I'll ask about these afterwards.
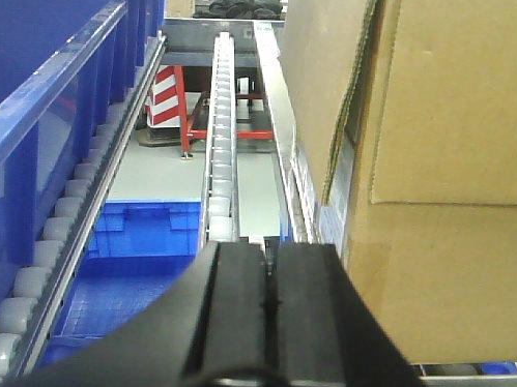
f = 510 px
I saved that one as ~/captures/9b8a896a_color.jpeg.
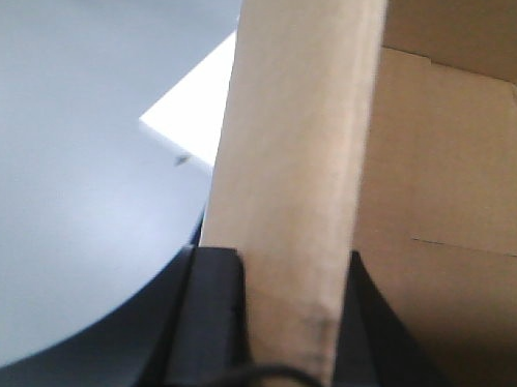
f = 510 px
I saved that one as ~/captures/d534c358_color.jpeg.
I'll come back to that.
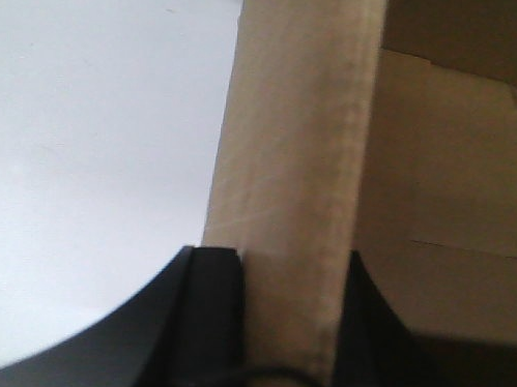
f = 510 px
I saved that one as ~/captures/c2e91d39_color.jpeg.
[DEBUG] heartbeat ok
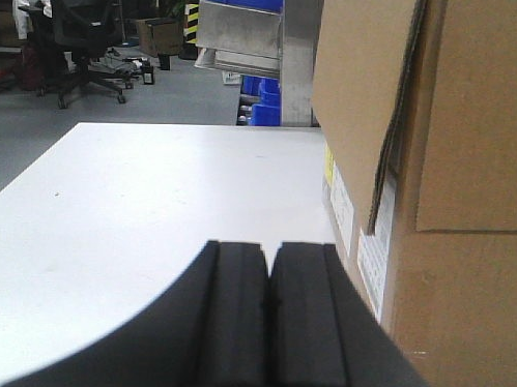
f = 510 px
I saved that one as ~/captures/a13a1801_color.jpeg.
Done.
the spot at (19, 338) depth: 35.4 cm
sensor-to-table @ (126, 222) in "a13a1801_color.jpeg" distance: 50.2 cm
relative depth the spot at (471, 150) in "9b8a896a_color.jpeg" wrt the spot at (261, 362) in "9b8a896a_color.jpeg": 16.0 cm
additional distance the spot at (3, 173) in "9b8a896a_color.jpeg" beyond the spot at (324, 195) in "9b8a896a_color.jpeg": 4.8 cm
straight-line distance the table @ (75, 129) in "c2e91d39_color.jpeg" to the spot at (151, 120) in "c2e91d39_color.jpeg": 7.8 cm
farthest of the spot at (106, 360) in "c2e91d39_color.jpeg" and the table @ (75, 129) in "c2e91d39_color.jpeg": the table @ (75, 129) in "c2e91d39_color.jpeg"
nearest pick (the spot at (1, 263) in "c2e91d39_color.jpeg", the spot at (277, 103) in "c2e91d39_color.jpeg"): the spot at (277, 103) in "c2e91d39_color.jpeg"
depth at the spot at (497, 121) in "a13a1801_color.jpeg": 23.4 cm
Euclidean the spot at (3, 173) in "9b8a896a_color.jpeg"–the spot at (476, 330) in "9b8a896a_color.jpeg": 29.8 cm
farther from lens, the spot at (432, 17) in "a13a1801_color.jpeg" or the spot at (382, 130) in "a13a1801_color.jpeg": the spot at (382, 130) in "a13a1801_color.jpeg"
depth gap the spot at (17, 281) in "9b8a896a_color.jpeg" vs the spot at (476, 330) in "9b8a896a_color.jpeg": 9.8 cm
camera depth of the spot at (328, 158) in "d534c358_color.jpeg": 9.0 cm
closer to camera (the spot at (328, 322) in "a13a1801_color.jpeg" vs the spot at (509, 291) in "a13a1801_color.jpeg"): the spot at (328, 322) in "a13a1801_color.jpeg"
